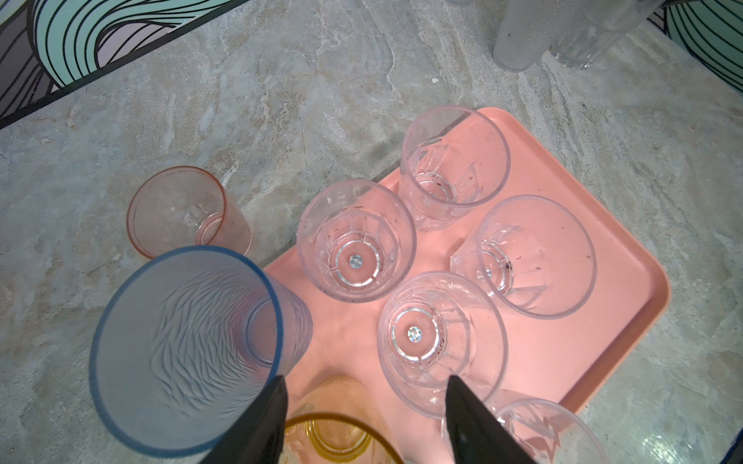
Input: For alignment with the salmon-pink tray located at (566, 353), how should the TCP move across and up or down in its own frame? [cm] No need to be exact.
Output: The sideways and vertical offset from the gripper's axis to the salmon-pink tray located at (566, 353) is 20 centimeters to the right and 12 centimeters down.
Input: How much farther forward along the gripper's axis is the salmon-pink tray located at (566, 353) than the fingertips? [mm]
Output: For the fingertips to be even with the salmon-pink tray located at (566, 353), the arm must advance 115 millimeters.
